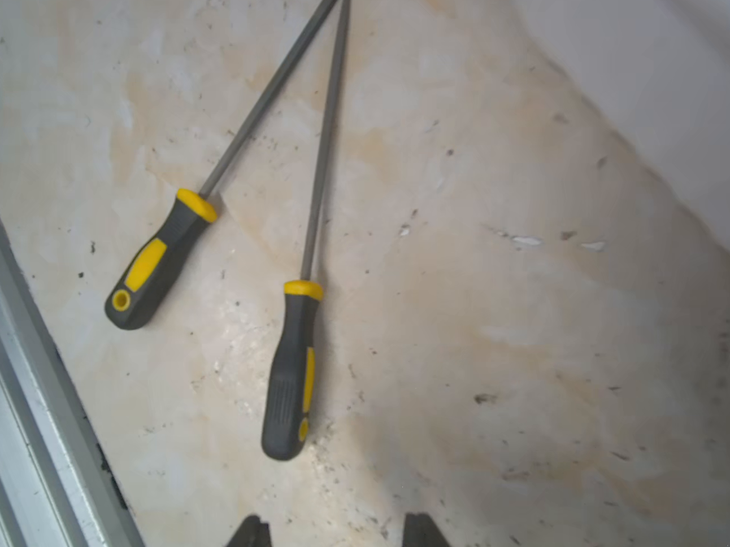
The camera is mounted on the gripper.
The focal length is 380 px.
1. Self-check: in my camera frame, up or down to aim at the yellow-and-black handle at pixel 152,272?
up
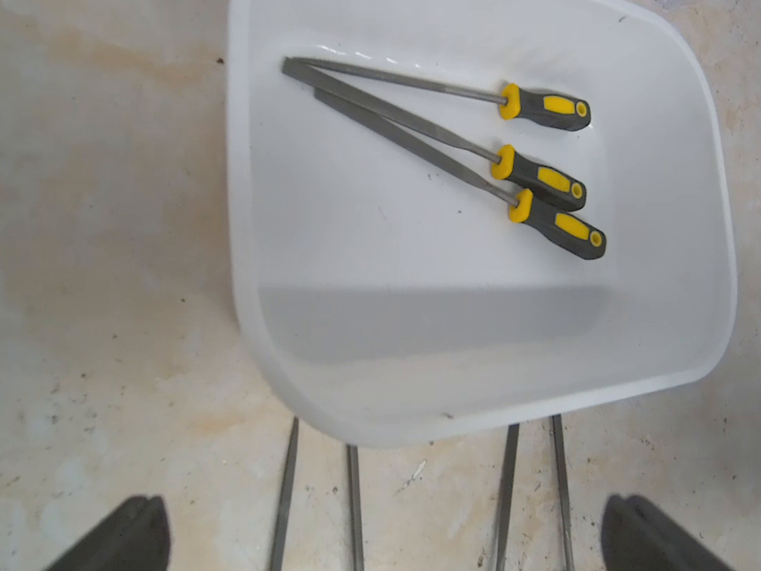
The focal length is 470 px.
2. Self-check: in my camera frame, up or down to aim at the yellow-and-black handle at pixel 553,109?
up
